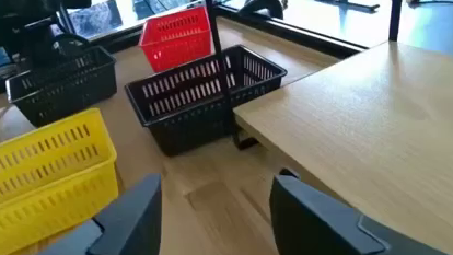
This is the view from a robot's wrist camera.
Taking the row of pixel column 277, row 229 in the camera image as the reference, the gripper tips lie above it.
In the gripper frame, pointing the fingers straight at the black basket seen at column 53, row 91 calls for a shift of 18.5 centimetres to the left and 6.6 centimetres down.
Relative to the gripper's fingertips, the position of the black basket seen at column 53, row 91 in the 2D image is higher.
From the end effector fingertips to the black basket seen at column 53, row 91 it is 41.1 centimetres.
